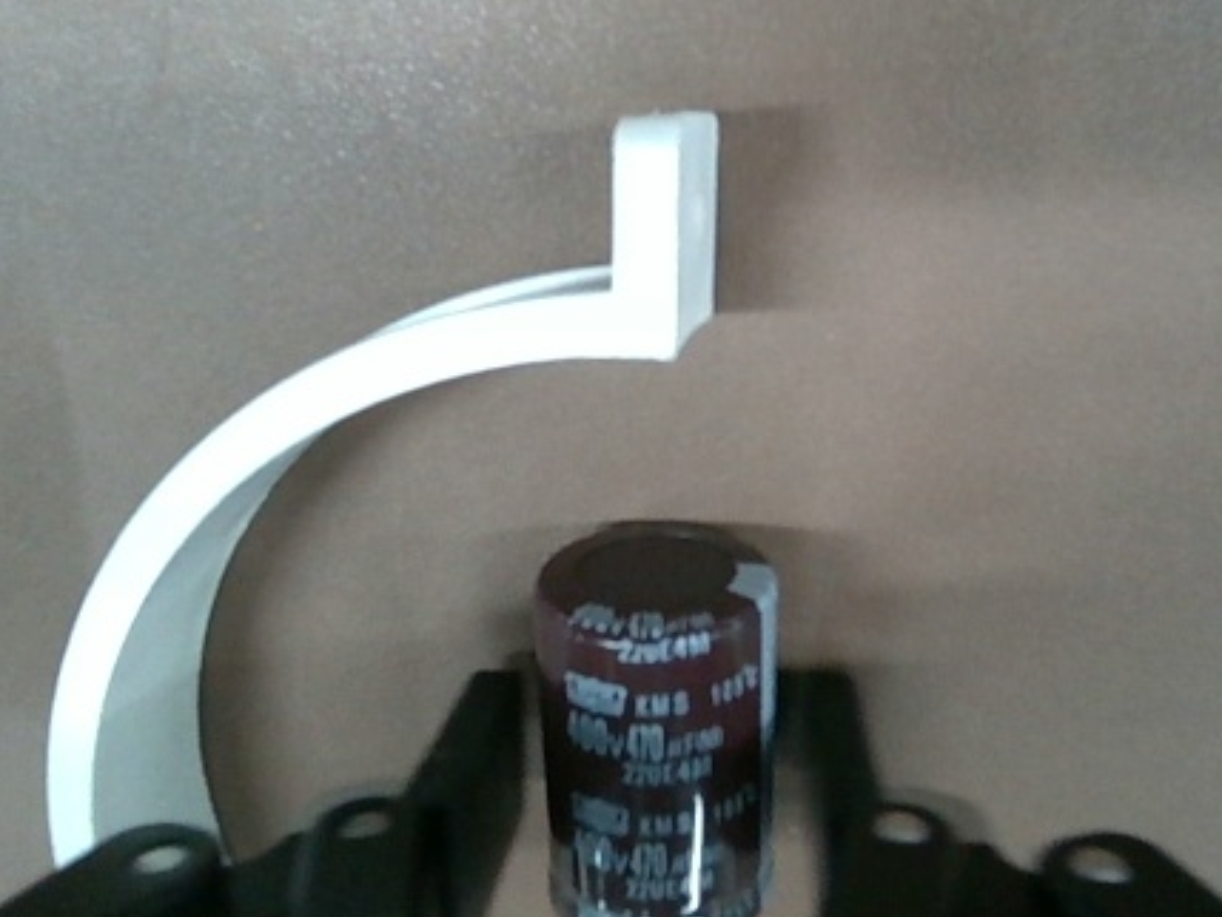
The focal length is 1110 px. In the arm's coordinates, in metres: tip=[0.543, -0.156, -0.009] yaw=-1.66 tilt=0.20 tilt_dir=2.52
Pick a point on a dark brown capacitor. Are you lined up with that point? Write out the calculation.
Dark brown capacitor: pixel (656, 739)
Going straight down, the gripper lands at: (660, 774)
Offset right in the image ≈ 0.006 m
Offset up in the image ≈ 0.026 m
Image right, in the arm's axes = (cos(yaw), sin(yaw)) = (cos(-1.66), sin(-1.66)) = (-0.089, -0.996)
Image up, in the arm's axes = (-sin(yaw), cos(yaw)) = (0.996, -0.089)
Move = offset right × image right + offset up × image up = 0.006 × (-0.089, -0.996) + 0.026 × (0.996, -0.089) = (0.025, -0.008) m
Target = tip + move = (0.543, -0.156) + (0.025, -0.008) = (0.568, -0.164) m
Length of the move = √(0.025² + (-0.008)²) = 0.026 m
Lined up (within 0.02 m)? 0.026 ≥ 0.02, so no
